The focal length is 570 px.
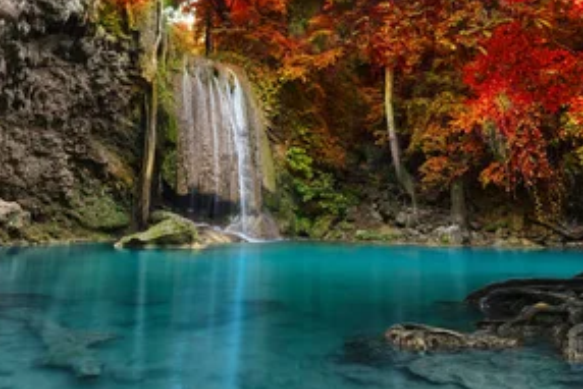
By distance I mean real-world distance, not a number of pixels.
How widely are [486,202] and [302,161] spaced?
5733mm

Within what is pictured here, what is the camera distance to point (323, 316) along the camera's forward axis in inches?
258

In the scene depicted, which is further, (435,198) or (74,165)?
(435,198)

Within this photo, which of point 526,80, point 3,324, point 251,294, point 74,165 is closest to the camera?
point 3,324

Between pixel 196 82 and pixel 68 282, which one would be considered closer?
pixel 68 282

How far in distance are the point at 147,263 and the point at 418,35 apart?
6.56 m

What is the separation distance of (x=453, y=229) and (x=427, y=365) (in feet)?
43.2

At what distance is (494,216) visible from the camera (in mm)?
17518

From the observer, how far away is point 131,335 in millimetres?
5408

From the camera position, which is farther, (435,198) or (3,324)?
(435,198)

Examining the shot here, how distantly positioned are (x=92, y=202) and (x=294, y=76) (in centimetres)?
741

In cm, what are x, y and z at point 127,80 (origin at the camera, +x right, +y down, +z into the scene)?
(-454, -317, 1544)

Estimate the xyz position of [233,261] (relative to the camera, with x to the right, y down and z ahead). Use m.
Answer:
(-1.16, 1.28, 11.58)

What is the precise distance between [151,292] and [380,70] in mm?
13724

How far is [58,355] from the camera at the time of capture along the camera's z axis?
181 inches

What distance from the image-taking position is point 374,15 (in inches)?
574

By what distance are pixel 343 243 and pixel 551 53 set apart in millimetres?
8752

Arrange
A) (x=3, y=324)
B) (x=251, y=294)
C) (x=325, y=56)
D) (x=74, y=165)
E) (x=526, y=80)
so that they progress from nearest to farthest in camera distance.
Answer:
(x=3, y=324) < (x=251, y=294) < (x=526, y=80) < (x=74, y=165) < (x=325, y=56)

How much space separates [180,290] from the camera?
802 centimetres

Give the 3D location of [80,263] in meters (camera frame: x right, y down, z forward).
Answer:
(-3.85, 1.22, 10.56)

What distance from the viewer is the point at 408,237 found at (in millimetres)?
17533

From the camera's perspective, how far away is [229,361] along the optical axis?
4.71 meters

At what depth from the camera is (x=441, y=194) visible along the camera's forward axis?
59.8 ft
